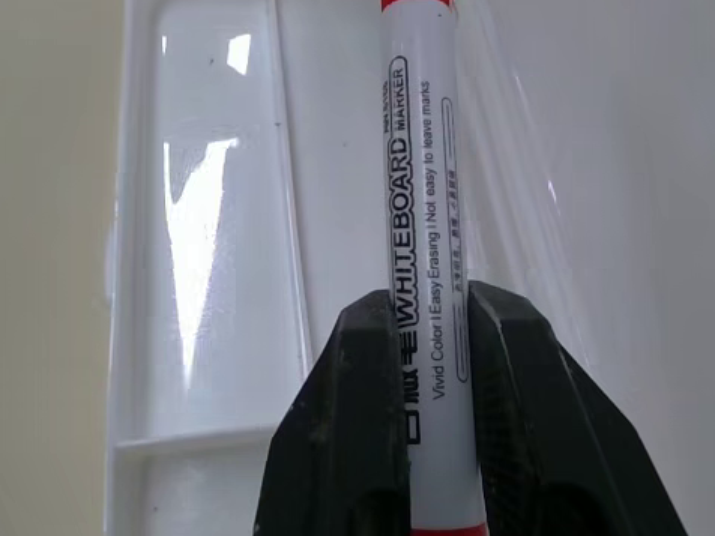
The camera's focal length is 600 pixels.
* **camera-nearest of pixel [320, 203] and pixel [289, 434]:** Pixel [289, 434]
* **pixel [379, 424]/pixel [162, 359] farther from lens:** Pixel [162, 359]
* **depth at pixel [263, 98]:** 6.5 inches
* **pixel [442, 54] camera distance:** 3.8 inches
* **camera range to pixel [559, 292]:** 5.3 inches
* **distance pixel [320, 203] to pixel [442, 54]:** 2.5 inches
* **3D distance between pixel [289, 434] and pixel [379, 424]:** 0.4 inches
